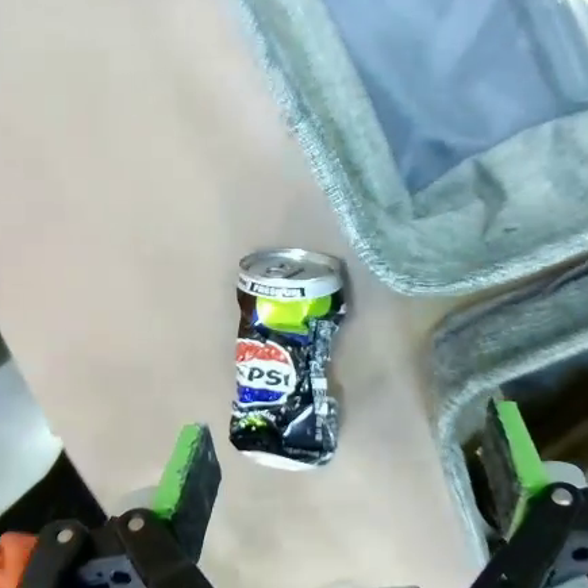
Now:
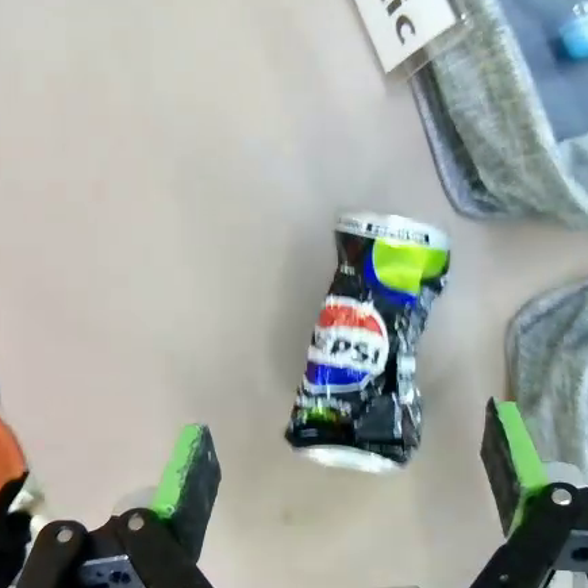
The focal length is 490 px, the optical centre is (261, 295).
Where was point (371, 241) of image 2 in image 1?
[254, 297]
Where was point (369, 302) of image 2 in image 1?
[272, 340]
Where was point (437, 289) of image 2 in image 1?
[336, 320]
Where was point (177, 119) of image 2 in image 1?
[119, 181]
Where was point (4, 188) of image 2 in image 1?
[8, 246]
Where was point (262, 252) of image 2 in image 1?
[204, 287]
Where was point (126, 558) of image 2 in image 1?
on the gripper
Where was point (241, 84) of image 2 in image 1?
[162, 144]
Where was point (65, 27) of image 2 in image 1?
[20, 107]
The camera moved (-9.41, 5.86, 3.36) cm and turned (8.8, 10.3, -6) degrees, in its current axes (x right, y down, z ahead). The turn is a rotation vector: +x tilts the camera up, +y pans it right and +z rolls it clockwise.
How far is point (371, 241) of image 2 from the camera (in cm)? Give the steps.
In image 1: (254, 297)
Lens distortion: small
With the camera's turn undone = (254, 297) rotated by (-8.8, -10.3, 6) degrees = (160, 368)
Disparity in x = 160 - 371 = -211 px
Pixels from centre = 160 - 261 = -101 px
Depth = (focal length * move right - pixels from centre * move ahead) / disparity = (490 * (-9.41) - (-101) * 3.36) / (-211) = (-4610.9 - (-339.36)) / (-211) = -4271.54 / (-211) = 20.2 cm
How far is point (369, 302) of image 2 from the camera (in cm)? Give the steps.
In image 1: (272, 340)
Lens distortion: small
With the camera's turn undone = (272, 340) rotated by (-8.8, -10.3, 6) degrees = (173, 415)
Disparity in x = 173 - 369 = -196 px
Pixels from centre = 173 - 261 = -88 px
Depth = (focal length * move right - pixels from centre * move ahead) / disparity = (490 * (-9.41) - (-88) * 3.36) / (-196) = (-4610.9 - (-295.68)) / (-196) = -4315.22 / (-196) = 22.0 cm
